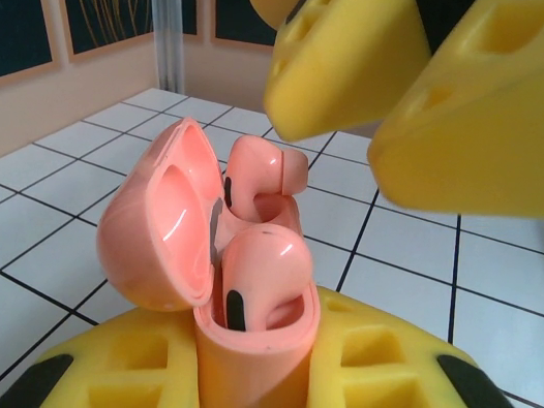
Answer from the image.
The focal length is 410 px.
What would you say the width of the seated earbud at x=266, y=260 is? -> 1.5 cm.
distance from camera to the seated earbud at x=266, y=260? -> 6.6 cm.
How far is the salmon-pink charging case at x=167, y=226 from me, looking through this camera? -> 6.6 cm.
